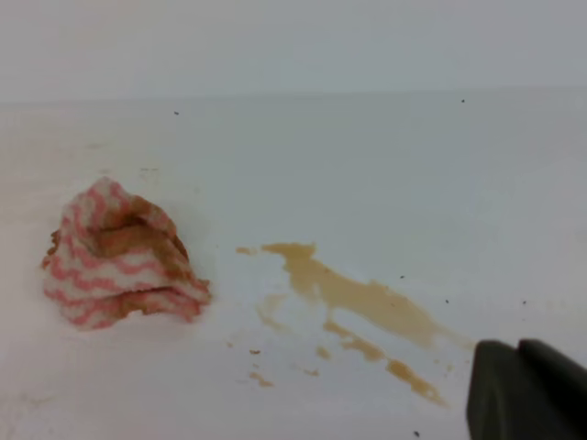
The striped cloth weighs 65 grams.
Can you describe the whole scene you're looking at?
A white surface has a yellowish-brown stain spread across it in patches and streaks, along with small dark specks. To the left of the stain is a crumpled cloth with wavy pink and white stripes and brown marks. Part of a dark object, probably your gripper, shows in the bottom right corner.
How far is the point at (359, 297) from me, looking through this camera? I need it in millimeters. Digits only.
412
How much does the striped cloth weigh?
The striped cloth weighs 65 grams.
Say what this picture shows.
A crumpled pink and white cloth with brown marks lies on a white surface beside a patchy brown stain.
Who's farther from the camera here, point (164, 53) or point (78, 250)?
point (164, 53)
Hey, which is nearer the camera, point (314, 375) or point (177, 245)?
point (314, 375)
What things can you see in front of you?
A crumpled cloth, brown stains, a white surface
